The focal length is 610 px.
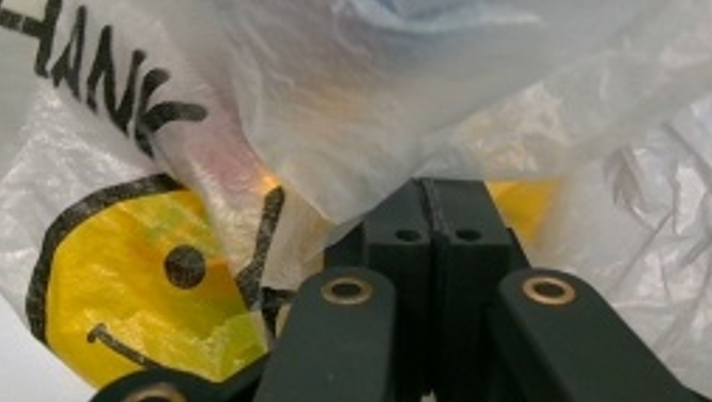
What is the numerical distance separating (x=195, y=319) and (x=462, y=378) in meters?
0.071

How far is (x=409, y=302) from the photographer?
8.4 cm

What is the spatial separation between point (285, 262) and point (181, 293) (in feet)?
0.096

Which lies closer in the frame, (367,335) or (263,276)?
(367,335)

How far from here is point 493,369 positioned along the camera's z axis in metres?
0.080

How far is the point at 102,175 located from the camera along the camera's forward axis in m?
0.137

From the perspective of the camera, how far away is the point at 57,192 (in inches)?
5.54

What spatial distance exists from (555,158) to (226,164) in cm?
6.3

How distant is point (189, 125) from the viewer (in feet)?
0.408

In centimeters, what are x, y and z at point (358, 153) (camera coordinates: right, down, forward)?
(0.1, -0.8, 10.4)

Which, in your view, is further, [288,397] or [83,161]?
[83,161]

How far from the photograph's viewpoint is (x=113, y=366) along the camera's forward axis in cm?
13.5

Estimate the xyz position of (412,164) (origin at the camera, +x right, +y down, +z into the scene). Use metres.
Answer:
(0.009, -0.006, 0.103)

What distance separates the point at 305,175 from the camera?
0.108m

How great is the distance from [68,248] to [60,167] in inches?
0.78

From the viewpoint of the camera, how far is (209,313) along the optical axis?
136 millimetres

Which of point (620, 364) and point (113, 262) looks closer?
point (620, 364)

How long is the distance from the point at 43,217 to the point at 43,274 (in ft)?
0.043

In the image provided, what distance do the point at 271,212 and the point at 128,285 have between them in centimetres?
4.0

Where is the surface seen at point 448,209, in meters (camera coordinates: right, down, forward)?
(0.014, 0.001, 0.091)

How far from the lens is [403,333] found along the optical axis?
0.276ft
